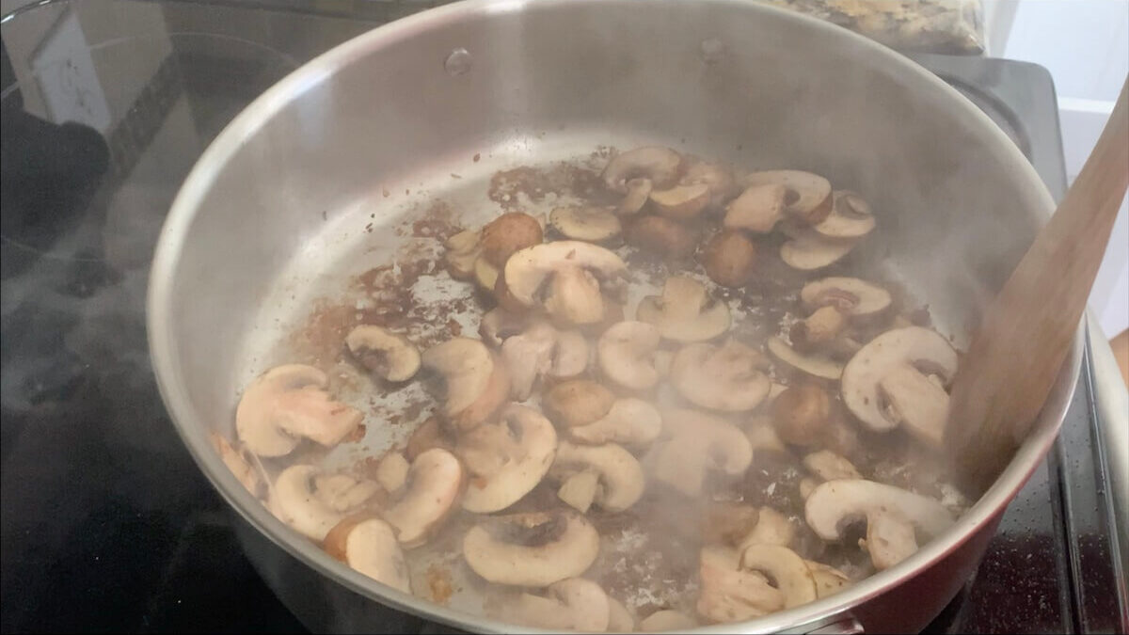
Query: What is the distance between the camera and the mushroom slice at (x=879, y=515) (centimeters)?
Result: About 39.8 cm from the camera.
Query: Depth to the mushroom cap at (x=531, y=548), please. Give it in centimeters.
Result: The camera is 39.9 cm from the mushroom cap at (x=531, y=548).
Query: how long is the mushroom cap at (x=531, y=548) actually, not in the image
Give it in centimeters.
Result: It's 4.1 cm long.
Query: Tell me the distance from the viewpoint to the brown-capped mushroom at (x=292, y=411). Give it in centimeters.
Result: It's 44.7 cm away.
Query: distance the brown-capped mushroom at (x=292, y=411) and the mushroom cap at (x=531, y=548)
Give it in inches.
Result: ~4.0 in
